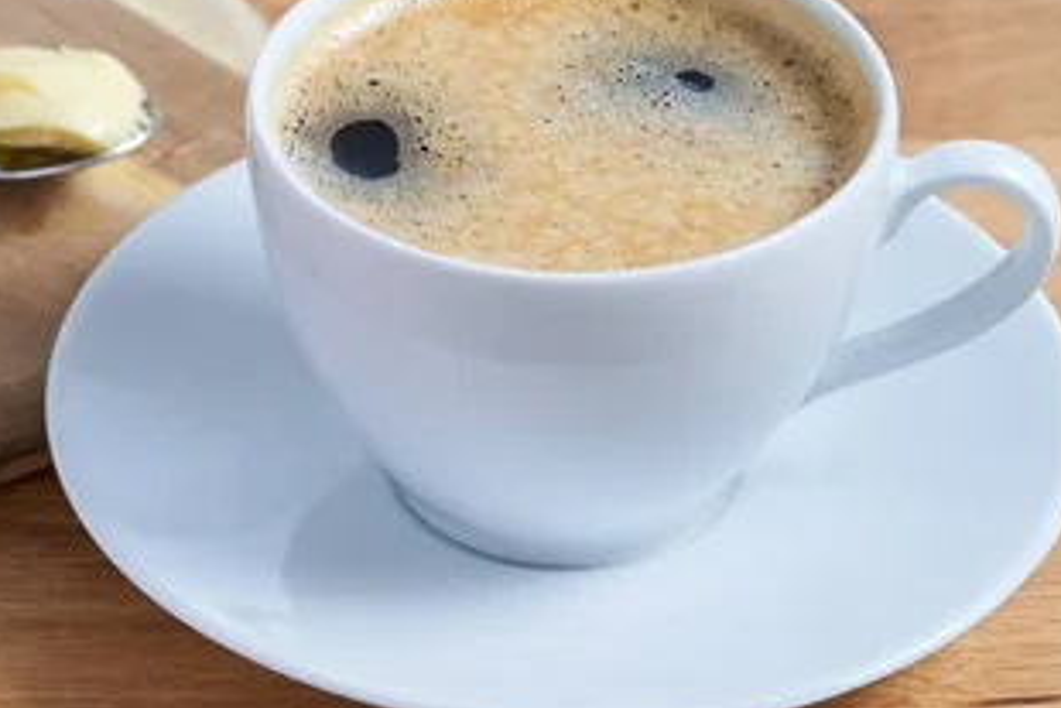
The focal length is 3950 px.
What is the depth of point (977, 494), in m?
0.524
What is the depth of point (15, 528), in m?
0.554
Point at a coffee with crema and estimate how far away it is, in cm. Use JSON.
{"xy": [576, 107], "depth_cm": 54.3}
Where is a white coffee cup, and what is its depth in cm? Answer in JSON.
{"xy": [610, 343], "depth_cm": 49.5}
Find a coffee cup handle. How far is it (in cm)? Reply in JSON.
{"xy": [983, 289], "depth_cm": 52.2}
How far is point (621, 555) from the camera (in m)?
0.523
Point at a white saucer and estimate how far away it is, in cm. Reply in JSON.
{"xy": [552, 641], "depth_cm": 50.8}
